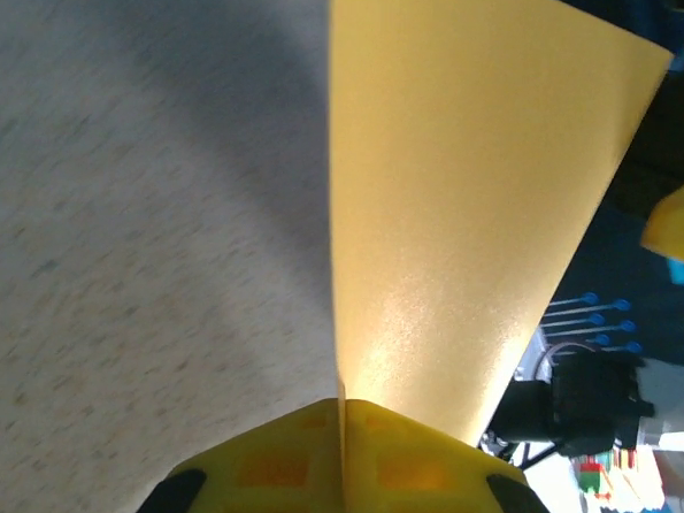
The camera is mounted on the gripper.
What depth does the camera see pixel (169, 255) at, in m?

0.225 m

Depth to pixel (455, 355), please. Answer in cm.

18.3 cm

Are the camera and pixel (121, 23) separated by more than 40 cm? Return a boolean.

false

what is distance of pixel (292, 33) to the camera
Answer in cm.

35.8 cm

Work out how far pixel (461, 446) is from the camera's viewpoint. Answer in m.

0.070 m

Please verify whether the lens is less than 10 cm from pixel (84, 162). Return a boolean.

false

